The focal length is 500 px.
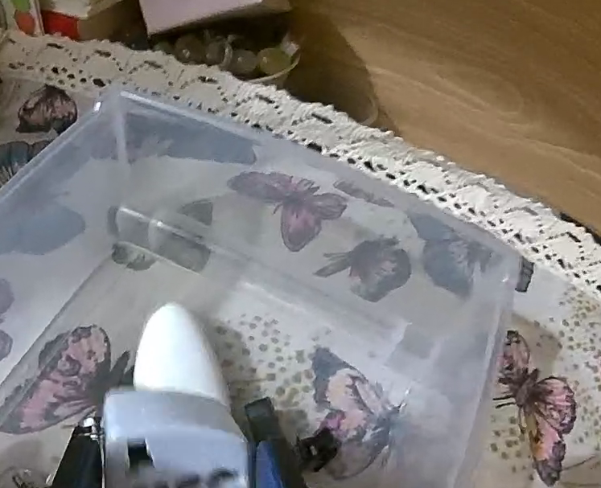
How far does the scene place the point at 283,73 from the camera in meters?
0.278

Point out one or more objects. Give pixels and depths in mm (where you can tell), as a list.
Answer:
- clear plastic bin (318, 250)
- white plug adapter (173, 467): 122 mm

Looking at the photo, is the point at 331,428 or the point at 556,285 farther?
the point at 556,285

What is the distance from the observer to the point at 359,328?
0.216 m

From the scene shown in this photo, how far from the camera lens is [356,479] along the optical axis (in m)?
0.171

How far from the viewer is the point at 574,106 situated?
290mm

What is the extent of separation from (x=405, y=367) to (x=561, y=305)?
0.387 feet

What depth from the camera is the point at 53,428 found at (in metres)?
0.157

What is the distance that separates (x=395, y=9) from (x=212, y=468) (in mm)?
287

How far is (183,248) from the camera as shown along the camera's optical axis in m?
0.226

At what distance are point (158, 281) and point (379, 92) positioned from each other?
0.701ft

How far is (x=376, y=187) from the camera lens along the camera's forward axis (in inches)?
6.62

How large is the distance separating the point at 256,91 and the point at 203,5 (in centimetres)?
6.0

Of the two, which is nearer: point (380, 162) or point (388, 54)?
point (380, 162)

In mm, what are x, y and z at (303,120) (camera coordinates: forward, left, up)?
(262, -4, 66)

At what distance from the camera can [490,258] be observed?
0.532ft

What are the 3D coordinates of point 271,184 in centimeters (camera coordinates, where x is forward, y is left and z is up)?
(18.6, 1.0, 2.2)

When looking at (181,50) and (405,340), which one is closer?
(405,340)
